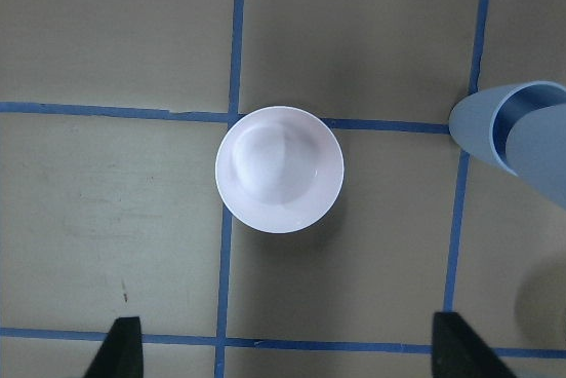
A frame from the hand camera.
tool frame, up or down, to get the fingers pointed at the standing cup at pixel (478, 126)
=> Up
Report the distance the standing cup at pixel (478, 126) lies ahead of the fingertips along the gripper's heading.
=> Roughly 25.3 cm
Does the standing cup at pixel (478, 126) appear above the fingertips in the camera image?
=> Yes
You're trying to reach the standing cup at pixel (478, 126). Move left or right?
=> Right
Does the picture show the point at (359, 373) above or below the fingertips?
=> Below
